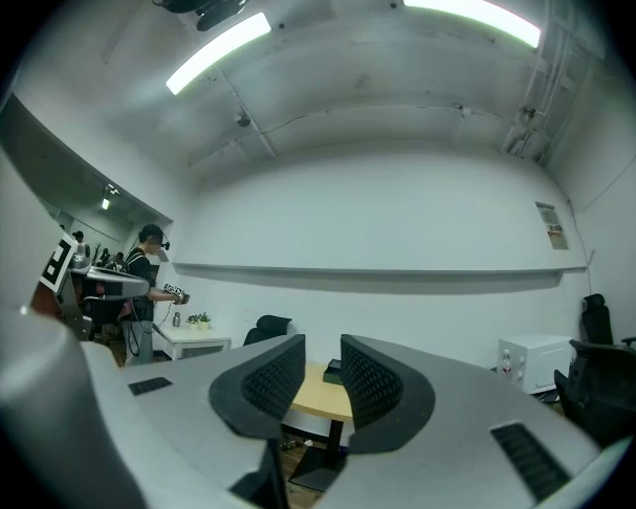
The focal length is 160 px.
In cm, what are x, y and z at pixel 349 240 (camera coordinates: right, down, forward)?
(25.0, -11.3, 124.2)

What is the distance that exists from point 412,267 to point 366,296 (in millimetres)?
421

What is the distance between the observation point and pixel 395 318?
1077 mm

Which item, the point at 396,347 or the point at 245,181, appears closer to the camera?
the point at 396,347

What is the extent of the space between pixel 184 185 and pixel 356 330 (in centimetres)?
347.5

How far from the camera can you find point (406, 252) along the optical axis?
1074 mm

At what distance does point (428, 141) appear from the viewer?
1415mm

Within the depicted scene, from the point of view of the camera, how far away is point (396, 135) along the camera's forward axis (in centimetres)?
149.9

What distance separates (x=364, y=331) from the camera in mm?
1112

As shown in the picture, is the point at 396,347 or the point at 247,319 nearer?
the point at 396,347

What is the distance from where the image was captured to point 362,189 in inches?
54.99

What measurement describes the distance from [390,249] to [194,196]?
3.369 meters

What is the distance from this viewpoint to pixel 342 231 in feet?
4.228

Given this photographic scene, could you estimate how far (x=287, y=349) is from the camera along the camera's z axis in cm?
8.8

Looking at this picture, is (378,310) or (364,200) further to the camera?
(364,200)

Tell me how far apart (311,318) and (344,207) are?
1005 mm

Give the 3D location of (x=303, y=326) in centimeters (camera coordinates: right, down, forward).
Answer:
(-12.6, 60.5, 126.2)
